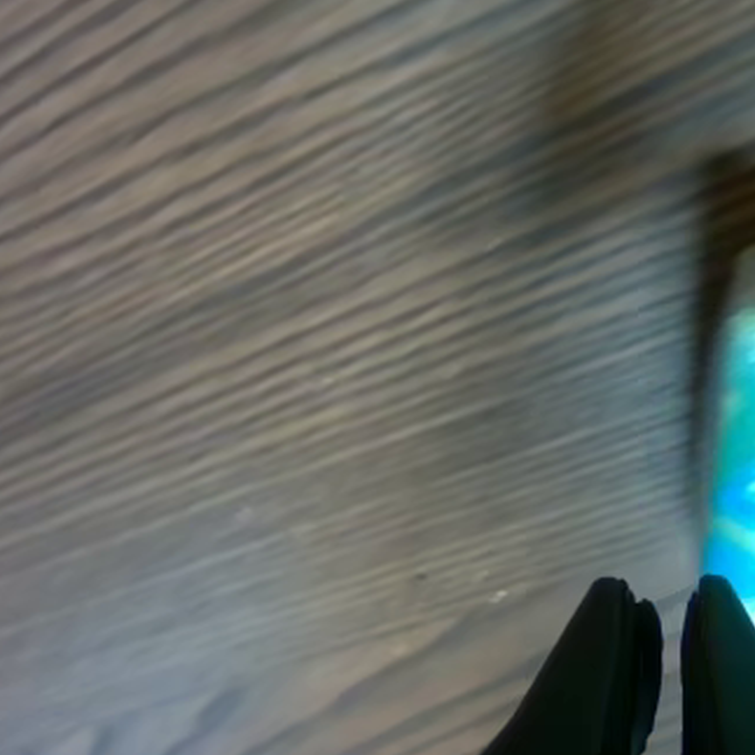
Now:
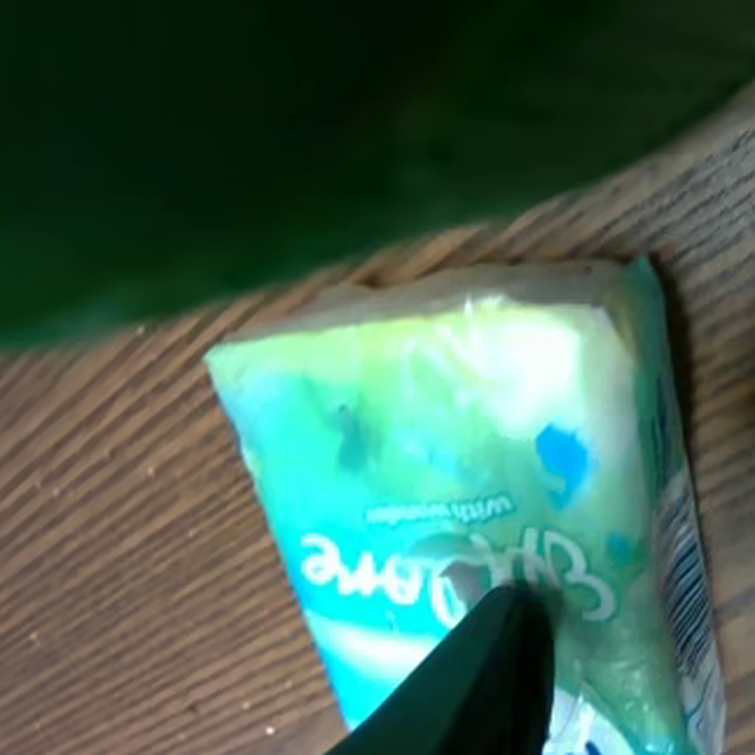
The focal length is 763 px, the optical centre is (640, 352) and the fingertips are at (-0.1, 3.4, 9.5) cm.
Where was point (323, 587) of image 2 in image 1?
out of view
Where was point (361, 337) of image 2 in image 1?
out of view
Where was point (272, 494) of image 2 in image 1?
[751, 427]
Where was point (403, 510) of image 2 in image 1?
out of view
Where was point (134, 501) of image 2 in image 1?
[422, 399]
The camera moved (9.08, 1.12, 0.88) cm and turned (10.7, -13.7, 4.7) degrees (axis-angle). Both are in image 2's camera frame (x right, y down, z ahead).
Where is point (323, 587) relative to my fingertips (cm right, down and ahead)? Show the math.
In image 1: out of view, so can't triangulate
Depth by eye ~ 9.9 cm
Right of the camera = (x - centre x) * depth / focal length = (323 - 640) * 9.9 / 763 = -4.1 cm
Down from the camera = (y - centre y) * depth / focal length = (587 - 352) * 9.9 / 763 = 3.0 cm
Offset = (right, down, depth) - fingertips = (-4.1, 3.0, 9.9) - (-0.1, 3.4, 9.5) = (-4.0, -0.4, 0.4) cm
Is that point where the fingertips would close? maybe
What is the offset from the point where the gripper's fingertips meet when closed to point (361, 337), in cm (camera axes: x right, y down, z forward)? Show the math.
In image 1: out of view, so can't triangulate
Depth by eye ~ 8.6 cm
Right of the camera = (x - centre x) * depth / focal length = (361 - 640) * 8.6 / 763 = -3.1 cm
Down from the camera = (y - centre y) * depth / focal length = (337 - 352) * 8.6 / 763 = -0.2 cm
Offset = (right, down, depth) - fingertips = (-3.1, -0.2, 8.6) - (-0.1, 3.4, 9.5) = (-3.0, -3.6, -0.9) cm
Is that point where the fingertips would close? no
